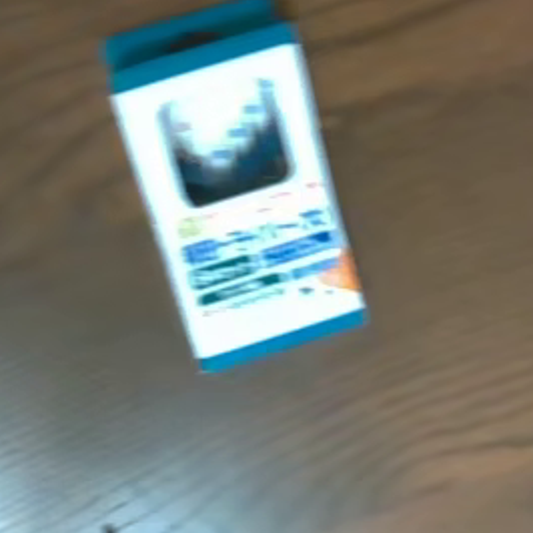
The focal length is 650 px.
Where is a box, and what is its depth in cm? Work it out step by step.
Pixel: (209, 81)
Opposite edges: (189, 15), (287, 348)
Apparent size = sqrt((287 - 189)^2 + (348 - 15)^2) = 347 px
Real size ≈ 14.9 cm
Distance = focal length * real size / apparent size = 650 * 14.9 / 347 = 27.9 cm
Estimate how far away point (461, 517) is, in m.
0.340
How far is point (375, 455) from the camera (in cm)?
32.7
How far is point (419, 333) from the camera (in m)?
0.317
